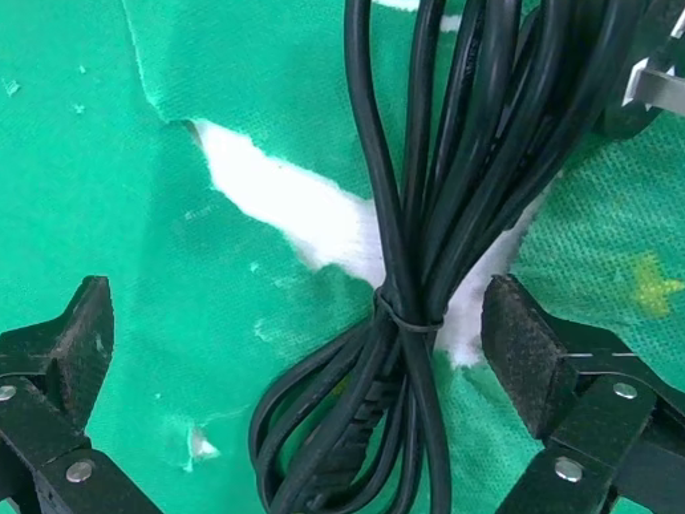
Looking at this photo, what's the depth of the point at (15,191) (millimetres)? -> roughly 216 millimetres
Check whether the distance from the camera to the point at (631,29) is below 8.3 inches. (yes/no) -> yes
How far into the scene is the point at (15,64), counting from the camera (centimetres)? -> roughly 19.9 centimetres
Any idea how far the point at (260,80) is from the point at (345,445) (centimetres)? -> roughly 11.5 centimetres
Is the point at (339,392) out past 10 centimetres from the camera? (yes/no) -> yes
